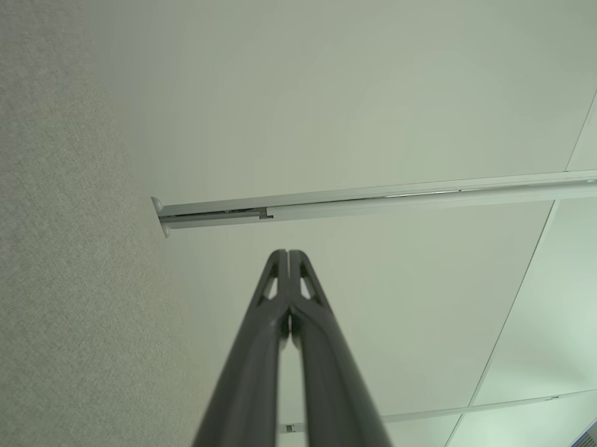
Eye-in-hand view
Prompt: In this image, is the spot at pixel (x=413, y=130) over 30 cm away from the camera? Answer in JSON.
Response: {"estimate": true}

